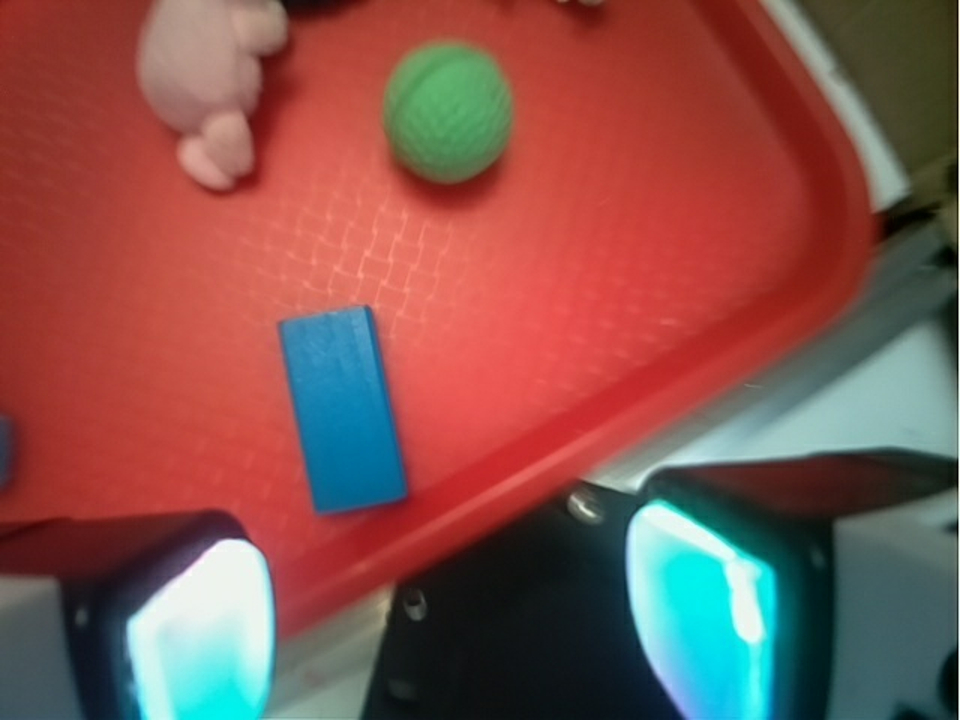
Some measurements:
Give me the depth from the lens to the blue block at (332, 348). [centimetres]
15.9 centimetres
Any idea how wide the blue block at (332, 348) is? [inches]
1.2 inches
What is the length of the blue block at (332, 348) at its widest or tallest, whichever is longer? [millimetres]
63 millimetres
